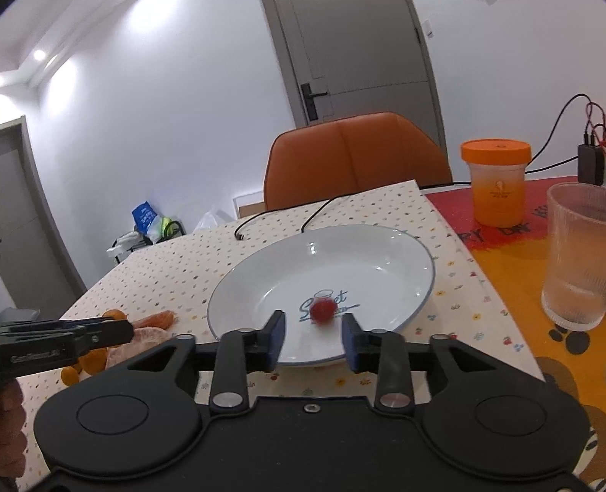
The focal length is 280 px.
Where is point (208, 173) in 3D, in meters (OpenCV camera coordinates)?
(-0.635, -0.483, 1.805)

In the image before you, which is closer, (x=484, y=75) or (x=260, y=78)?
(x=484, y=75)

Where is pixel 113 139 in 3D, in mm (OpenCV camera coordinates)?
(-1466, -823, 1748)

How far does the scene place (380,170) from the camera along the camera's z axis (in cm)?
70.7

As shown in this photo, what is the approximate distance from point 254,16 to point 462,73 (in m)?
1.24

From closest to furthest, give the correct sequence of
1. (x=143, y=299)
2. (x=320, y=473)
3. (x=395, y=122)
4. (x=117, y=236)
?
1. (x=320, y=473)
2. (x=143, y=299)
3. (x=395, y=122)
4. (x=117, y=236)

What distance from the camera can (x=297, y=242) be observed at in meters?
0.34

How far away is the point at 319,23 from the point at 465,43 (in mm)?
872

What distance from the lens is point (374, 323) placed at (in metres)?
0.22

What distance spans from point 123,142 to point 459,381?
2346 mm

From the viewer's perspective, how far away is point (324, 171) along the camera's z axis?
697mm

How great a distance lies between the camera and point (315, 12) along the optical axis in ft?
4.19

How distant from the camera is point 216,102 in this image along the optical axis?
1.59 metres

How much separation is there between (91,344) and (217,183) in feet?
5.95

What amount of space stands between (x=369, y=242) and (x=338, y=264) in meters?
0.04

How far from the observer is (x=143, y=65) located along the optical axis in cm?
148.7

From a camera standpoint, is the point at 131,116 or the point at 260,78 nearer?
the point at 260,78

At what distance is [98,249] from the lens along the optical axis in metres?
2.21

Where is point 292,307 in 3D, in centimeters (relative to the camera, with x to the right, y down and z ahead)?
(-1.0, 5.9, 27.5)

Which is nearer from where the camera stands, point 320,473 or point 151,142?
point 320,473

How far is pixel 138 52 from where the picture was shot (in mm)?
1441

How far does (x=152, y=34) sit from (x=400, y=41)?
65.00 inches

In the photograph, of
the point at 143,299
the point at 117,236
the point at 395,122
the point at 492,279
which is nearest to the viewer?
the point at 492,279
